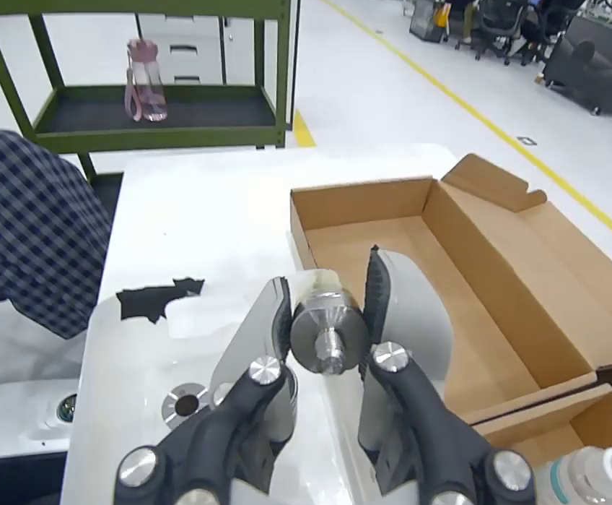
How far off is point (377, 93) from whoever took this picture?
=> approx. 2.67 m
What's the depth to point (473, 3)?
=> approx. 3.69 m
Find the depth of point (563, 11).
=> approx. 3.40 m
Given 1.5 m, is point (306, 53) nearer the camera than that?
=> no
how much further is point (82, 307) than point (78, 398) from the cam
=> approx. 0.42 m
